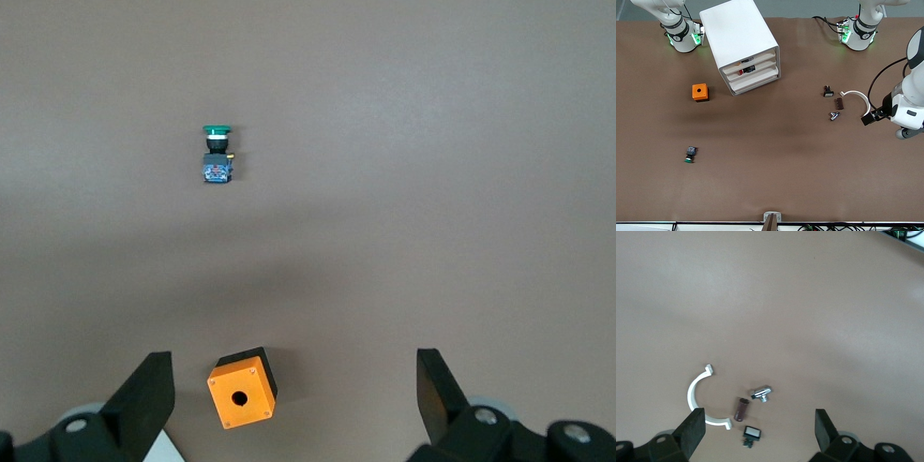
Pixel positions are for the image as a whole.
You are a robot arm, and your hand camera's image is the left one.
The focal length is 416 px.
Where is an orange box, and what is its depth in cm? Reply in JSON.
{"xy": [241, 389], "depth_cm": 57.4}
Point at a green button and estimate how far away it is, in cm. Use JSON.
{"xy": [217, 154], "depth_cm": 56.7}
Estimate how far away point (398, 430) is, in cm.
64.5
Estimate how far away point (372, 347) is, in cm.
62.8
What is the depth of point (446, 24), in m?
0.563
